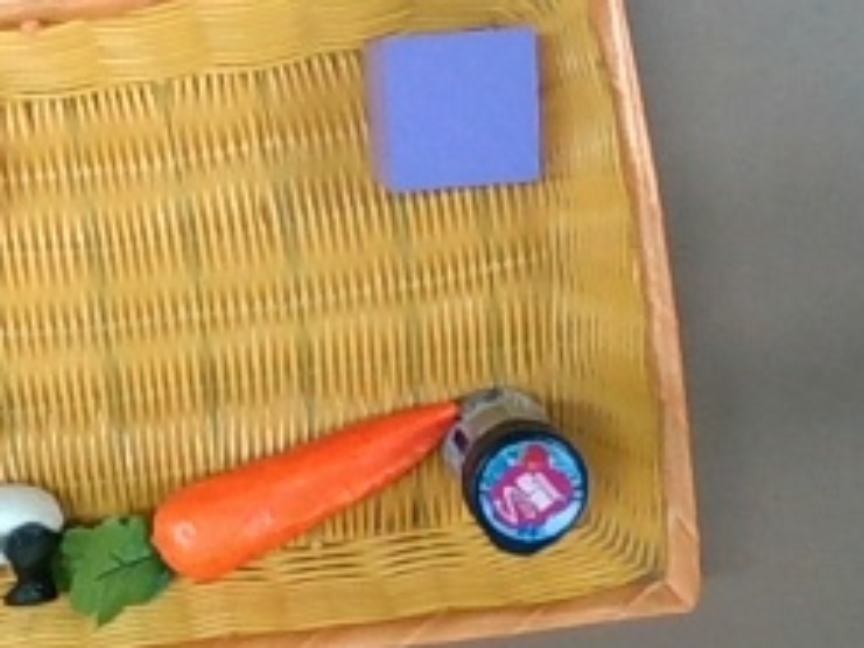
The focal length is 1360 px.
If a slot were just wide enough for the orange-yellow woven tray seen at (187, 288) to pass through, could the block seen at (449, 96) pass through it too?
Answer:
Yes
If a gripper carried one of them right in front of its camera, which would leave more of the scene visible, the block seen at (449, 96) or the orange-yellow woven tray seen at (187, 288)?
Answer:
The block
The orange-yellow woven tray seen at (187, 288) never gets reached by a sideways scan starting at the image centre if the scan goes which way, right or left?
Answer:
Right
